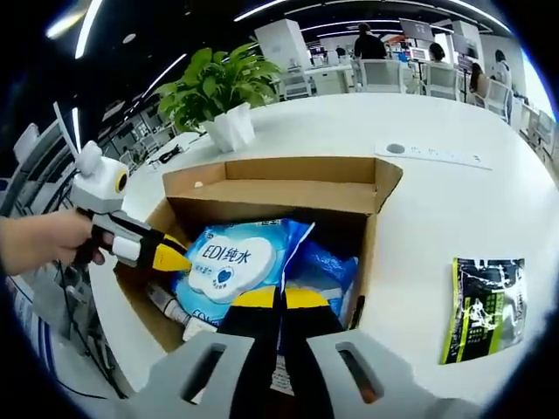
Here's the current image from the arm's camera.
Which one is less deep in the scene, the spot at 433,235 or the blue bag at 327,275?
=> blue bag at 327,275
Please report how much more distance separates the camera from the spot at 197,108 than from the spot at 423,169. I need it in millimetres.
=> 176
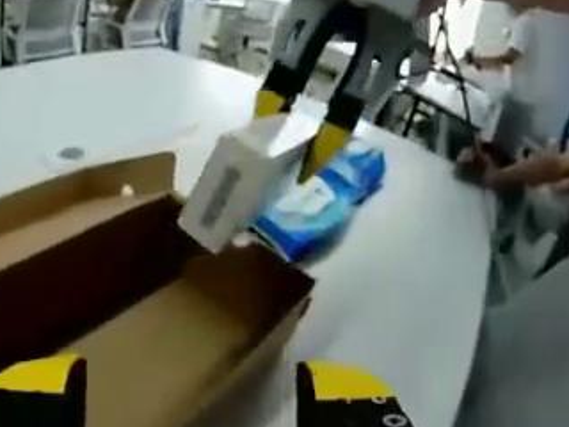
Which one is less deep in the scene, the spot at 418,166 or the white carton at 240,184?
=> white carton at 240,184
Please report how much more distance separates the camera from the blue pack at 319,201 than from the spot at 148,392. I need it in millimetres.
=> 220
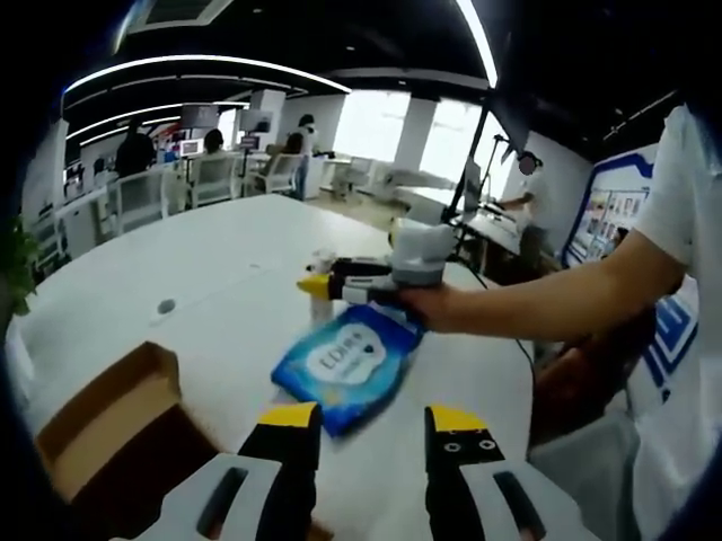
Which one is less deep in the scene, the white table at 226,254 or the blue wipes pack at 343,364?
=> blue wipes pack
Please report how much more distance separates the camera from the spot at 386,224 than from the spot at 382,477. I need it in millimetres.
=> 3143
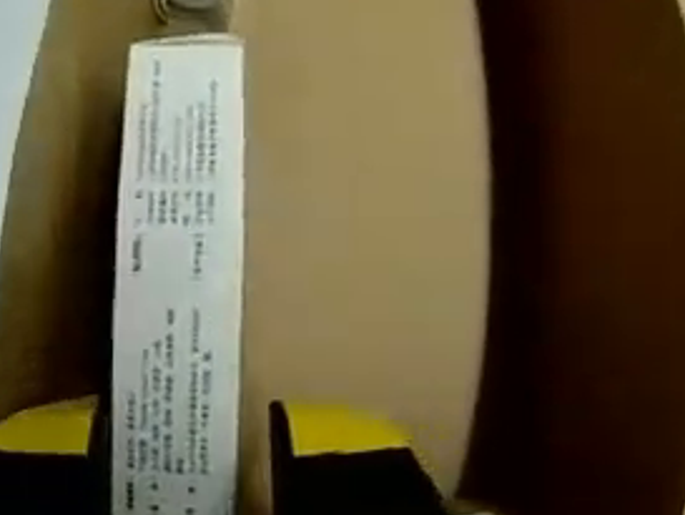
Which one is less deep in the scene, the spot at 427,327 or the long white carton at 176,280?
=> long white carton at 176,280
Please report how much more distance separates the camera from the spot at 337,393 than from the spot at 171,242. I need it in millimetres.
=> 78
